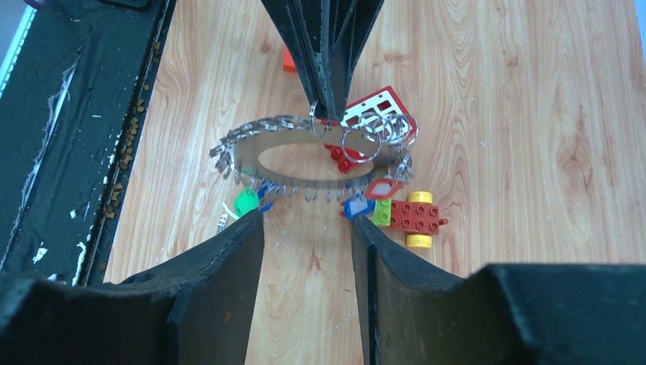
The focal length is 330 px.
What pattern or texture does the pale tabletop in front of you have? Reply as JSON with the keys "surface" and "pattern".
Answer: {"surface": "tabletop", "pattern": "wood grain"}
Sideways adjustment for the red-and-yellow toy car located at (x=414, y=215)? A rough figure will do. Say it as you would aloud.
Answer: Right: one hundred seven millimetres
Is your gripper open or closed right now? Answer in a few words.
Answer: Mostly closed, with a gap
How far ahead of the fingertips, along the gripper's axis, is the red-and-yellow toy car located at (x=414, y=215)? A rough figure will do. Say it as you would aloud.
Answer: One hundred fifteen millimetres
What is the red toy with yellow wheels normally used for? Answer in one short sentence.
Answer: It is normally used by children for play.
